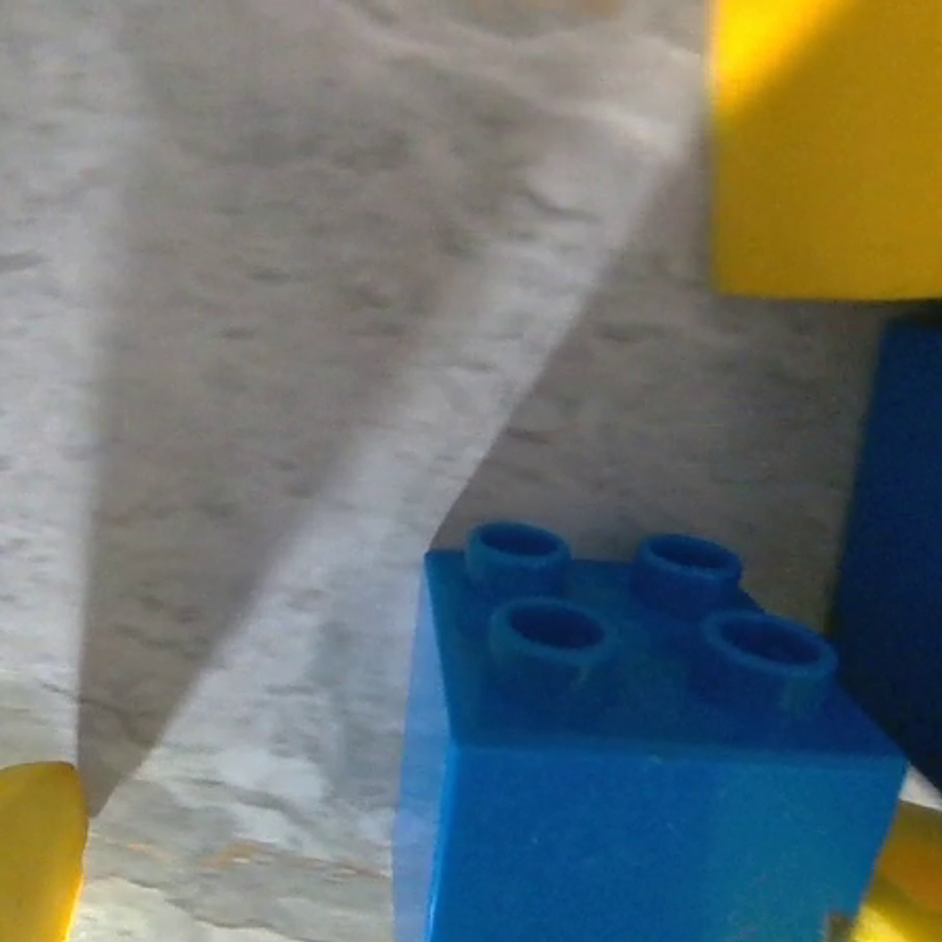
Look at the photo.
### Locate the yellow block at (857, 146) first; is the blue lego at (629, 801) on its left or right side in the image?
Left

### Ignoring horizontal offset, is the blue lego at (629, 801) down or up from the yellow block at (857, 146) in the frame?
Down

